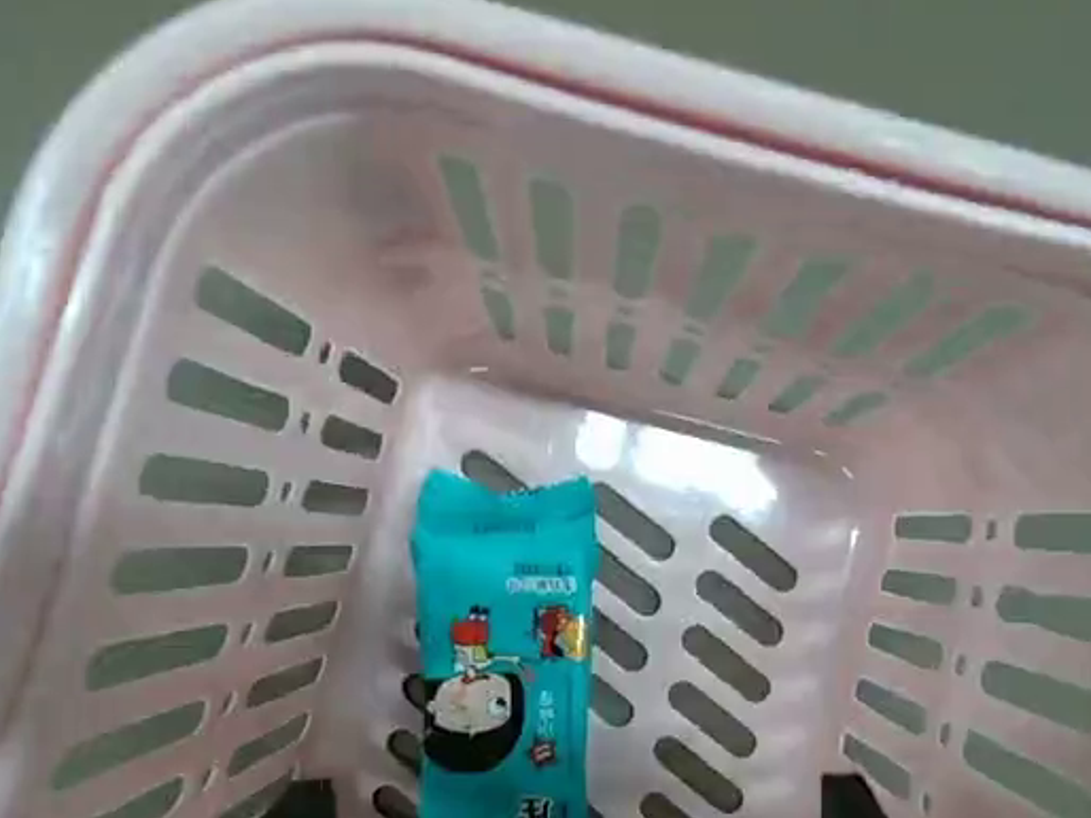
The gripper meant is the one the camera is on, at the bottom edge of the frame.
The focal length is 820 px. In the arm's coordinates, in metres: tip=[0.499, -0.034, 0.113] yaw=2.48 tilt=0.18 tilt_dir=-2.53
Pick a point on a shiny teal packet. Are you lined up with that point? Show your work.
Shiny teal packet: at (508, 683)
Going straight down, the gripper lands at: (587, 704)
Error right in the picture ~ -0.023 m
Error up in the picture ~ 0.006 m
Picture right, in the arm's axes = (cos(yaw), sin(yaw)) = (cos(2.48), sin(2.48)) = (-0.789, 0.614)
Picture up, in the arm's axes = (-sin(yaw), cos(yaw)) = (-0.614, -0.789)
Move = error right * picture right + error up * picture up = -0.023 * (-0.789, 0.614) + 0.006 * (-0.614, -0.789) = (0.014, -0.019) m
Target = tip + move = (0.499, -0.034) + (0.014, -0.019) = (0.513, -0.053) m
Length of the move = sqrt(0.014**2 + (-0.019)**2) = 0.024 m
Lined up (within 0.02 m)? 0.024 >= 0.02, so no
